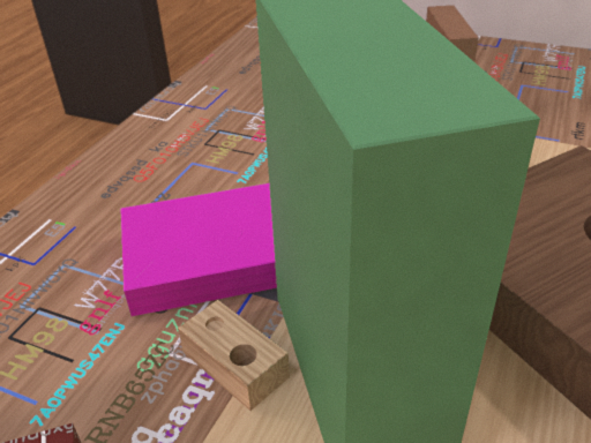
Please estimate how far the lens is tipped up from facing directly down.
51 degrees
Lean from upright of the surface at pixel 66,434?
88 degrees
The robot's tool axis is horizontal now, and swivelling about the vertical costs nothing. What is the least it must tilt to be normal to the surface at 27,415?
90 degrees
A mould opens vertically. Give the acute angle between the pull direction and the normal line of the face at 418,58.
0 degrees
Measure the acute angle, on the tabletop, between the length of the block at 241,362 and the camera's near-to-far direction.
44 degrees
